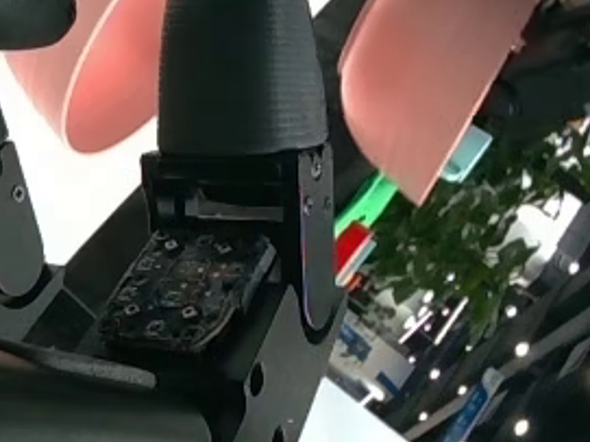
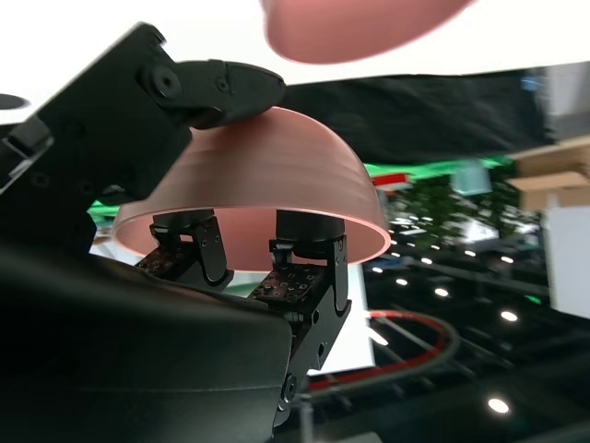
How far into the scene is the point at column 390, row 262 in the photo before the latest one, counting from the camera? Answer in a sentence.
The point at column 390, row 262 in the photo before the latest one is at a depth of 3.71 m.
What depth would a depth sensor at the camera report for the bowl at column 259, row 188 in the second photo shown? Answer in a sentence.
Measured from the camera, the bowl at column 259, row 188 in the second photo shown is 0.12 m away.
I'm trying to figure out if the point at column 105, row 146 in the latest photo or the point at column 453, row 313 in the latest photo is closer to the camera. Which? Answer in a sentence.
Of the point at column 453, row 313 in the latest photo and the point at column 105, row 146 in the latest photo, the one nearer the lens is the point at column 105, row 146 in the latest photo.
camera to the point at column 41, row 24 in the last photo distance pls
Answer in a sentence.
The point at column 41, row 24 in the last photo sits 0.26 m from the camera.
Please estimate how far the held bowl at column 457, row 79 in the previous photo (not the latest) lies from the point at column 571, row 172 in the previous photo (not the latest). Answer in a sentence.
distance from the held bowl at column 457, row 79 in the previous photo (not the latest) to the point at column 571, row 172 in the previous photo (not the latest) is roughly 3.60 m
